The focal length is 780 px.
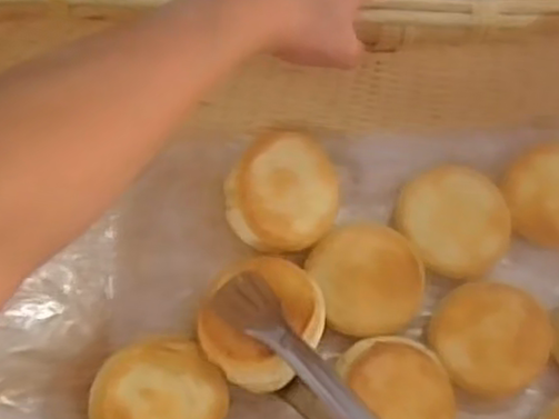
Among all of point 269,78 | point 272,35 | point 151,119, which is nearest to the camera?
point 151,119

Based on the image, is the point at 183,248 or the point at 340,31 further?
the point at 183,248

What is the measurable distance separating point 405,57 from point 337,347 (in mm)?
256

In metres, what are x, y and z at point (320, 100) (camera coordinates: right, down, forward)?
(0.035, -0.093, 0.657)

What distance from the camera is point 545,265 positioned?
2.320 ft

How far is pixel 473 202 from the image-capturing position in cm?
66.8

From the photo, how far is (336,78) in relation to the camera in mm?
629

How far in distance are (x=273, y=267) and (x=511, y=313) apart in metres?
0.203

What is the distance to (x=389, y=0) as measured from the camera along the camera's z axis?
55.6 centimetres

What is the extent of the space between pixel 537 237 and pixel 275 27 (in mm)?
335

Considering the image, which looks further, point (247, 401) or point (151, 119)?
point (247, 401)

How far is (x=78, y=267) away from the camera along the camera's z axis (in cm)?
63.2

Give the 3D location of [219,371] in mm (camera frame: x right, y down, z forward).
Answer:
(-47, 129, 621)

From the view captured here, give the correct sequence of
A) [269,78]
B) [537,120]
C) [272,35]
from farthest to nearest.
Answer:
[537,120] > [269,78] > [272,35]

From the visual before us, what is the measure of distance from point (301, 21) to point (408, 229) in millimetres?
252

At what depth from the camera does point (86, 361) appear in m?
0.638

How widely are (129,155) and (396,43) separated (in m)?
0.265

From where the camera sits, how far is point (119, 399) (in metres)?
0.595

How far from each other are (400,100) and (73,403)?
36.5cm

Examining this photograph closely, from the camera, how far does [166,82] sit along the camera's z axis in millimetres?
399

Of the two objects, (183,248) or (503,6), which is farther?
(183,248)

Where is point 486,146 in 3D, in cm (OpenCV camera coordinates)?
(19.0, -5.8, 70.2)

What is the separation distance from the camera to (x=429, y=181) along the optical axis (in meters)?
0.674
